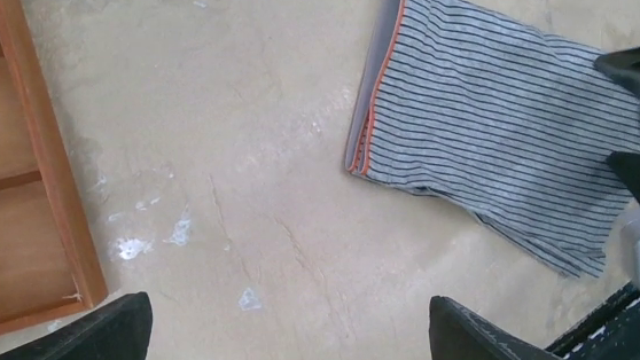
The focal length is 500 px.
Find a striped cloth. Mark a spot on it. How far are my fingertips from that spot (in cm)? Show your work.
Where the fingertips would meet: pixel (288, 305), depth ≈ 14.8 cm
Striped cloth: pixel (493, 120), depth ≈ 40.3 cm
Ahead = object depth - fingertip depth = 40.3 - 14.8 = 25.5 cm
Right of the fingertips ≈ 15.5 cm
Down from the fingertips ≈ -10.8 cm
Distance = sqrt(ahead^2 + right^2 + down^2) = sqrt(25.5^2 + 15.5^2 + (-10.8)^2) = 31.7 cm
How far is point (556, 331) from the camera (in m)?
0.42
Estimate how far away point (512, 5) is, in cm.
40.3
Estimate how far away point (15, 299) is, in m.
0.33
